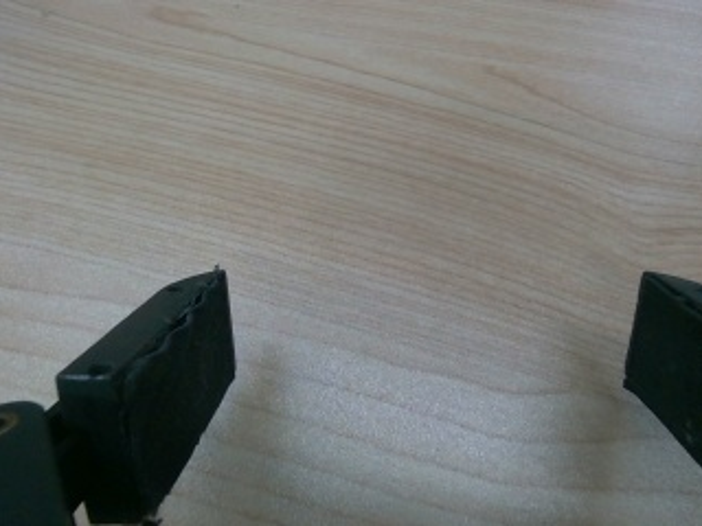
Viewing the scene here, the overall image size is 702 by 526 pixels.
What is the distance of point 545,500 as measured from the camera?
0.10 meters

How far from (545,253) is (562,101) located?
5.3cm

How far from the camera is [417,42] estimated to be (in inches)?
6.10

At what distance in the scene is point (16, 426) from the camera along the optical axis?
0.06 meters

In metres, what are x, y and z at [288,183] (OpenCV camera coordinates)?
(-0.017, -0.022, 0.133)

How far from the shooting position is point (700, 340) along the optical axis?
0.226ft

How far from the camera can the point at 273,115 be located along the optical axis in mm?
145

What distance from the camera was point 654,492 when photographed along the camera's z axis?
0.10 m

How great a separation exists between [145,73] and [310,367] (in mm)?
111

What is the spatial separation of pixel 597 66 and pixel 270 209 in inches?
4.42

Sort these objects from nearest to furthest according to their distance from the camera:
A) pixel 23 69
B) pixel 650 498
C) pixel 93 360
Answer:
pixel 93 360, pixel 650 498, pixel 23 69

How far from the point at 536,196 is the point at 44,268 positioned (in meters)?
0.13

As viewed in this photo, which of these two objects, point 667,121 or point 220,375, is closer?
point 220,375

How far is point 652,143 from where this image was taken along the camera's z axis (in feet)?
0.43

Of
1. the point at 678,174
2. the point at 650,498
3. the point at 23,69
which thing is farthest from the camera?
the point at 23,69

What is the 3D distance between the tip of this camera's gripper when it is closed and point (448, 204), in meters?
0.03

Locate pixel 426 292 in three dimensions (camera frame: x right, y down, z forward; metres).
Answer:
(0.019, 0.007, 0.116)

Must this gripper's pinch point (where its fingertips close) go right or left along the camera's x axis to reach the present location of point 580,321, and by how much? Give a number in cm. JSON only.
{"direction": "right", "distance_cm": 3.7}

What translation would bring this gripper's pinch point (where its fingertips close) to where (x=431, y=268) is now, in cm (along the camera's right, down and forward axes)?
(0.2, -0.5, 0.8)

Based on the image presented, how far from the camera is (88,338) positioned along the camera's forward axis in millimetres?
118

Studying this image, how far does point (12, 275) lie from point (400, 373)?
100 mm

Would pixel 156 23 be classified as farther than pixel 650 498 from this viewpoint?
Yes

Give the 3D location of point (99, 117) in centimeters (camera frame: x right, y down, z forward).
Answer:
(-7.5, -4.4, 14.8)

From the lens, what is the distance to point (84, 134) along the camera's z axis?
0.479ft

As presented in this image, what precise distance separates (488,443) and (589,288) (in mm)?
46

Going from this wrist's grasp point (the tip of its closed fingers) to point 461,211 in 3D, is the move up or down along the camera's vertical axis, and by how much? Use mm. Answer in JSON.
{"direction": "up", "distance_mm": 20}
